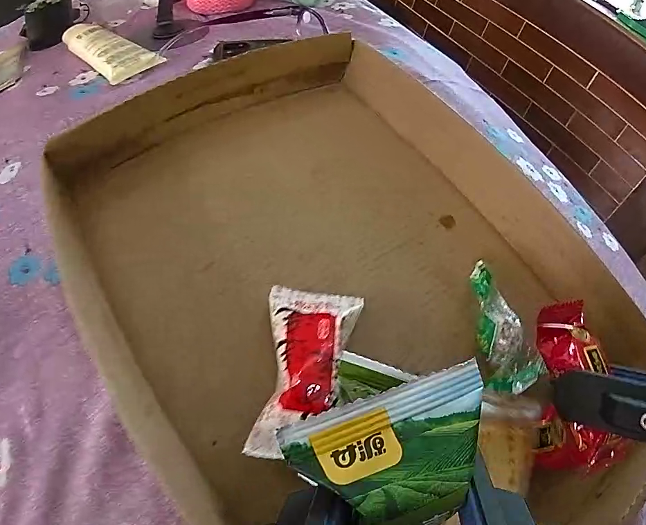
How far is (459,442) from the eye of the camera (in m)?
0.092

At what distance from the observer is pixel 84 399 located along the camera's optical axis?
16.2 centimetres

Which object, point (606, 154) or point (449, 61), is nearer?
point (449, 61)

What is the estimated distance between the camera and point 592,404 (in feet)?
0.367

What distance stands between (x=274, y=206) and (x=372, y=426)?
0.483 ft

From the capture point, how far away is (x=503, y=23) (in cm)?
80.3

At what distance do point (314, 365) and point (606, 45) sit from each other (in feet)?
2.810

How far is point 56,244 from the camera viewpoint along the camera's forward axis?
0.499 ft

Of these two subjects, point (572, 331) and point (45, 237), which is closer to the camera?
point (572, 331)

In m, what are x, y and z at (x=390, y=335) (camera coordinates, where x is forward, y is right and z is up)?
(0.183, 0.030, -0.032)

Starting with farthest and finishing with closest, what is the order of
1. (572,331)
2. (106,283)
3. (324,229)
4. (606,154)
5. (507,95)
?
(507,95) → (606,154) → (324,229) → (106,283) → (572,331)

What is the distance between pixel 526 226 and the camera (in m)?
0.214

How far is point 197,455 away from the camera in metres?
0.149

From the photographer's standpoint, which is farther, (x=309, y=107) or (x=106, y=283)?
(x=309, y=107)

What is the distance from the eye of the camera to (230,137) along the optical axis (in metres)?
0.243

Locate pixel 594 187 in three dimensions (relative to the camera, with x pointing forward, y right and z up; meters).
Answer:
(0.773, 0.567, 0.188)

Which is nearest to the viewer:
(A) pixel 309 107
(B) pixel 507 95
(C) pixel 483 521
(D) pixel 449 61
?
(C) pixel 483 521

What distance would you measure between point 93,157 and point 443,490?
23.1cm

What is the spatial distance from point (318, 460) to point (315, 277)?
0.116 meters

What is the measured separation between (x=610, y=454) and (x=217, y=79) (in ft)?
0.933

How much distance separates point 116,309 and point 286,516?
0.135 meters

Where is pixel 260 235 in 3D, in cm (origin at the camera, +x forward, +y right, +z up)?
(20.6, -3.0, 1.3)

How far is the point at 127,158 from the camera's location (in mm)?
227
